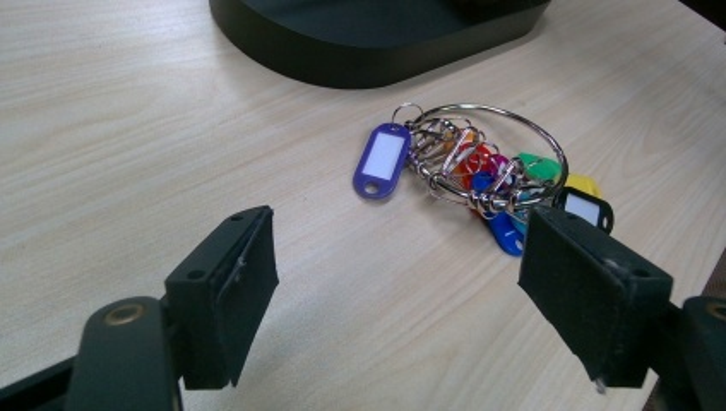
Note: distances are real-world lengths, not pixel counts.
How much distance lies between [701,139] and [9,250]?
43.5 cm

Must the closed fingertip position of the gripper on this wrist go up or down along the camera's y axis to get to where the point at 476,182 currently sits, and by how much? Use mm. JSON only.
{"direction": "up", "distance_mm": 20}

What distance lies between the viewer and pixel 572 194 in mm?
186

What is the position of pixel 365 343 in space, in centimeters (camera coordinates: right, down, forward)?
(0.1, 5.4, 14.6)

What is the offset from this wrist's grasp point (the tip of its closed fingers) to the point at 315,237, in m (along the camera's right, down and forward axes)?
(-0.031, 0.006, 0.051)

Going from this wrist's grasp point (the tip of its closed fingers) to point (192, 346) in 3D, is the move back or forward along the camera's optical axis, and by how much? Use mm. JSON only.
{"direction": "back", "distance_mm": 45}

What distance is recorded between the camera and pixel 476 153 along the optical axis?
205mm

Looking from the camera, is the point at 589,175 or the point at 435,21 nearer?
the point at 589,175

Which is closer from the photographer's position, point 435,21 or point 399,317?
point 399,317

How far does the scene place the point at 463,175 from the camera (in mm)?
196

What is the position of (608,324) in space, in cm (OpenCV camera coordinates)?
(4.5, 2.2, 6.8)

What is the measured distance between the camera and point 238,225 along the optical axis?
0.279ft

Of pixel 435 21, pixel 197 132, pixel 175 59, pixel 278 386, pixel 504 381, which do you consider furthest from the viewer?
pixel 435 21

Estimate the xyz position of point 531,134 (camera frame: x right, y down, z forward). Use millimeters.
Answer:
(110, -47, 243)

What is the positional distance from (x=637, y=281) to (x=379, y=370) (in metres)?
0.102

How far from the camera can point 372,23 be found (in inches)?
10.22

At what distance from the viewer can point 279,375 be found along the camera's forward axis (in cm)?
13.3

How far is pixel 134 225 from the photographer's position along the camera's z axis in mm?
148

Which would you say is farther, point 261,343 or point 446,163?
point 446,163

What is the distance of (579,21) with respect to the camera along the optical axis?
0.353 meters

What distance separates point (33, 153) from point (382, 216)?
0.493 ft

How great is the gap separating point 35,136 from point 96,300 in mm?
81

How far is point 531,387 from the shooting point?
0.153 metres

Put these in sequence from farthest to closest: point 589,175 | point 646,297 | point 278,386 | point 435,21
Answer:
point 435,21 > point 589,175 > point 278,386 > point 646,297

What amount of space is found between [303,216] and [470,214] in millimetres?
86

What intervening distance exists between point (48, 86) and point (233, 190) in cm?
9.9

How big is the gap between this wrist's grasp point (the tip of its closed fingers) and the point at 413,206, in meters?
0.076
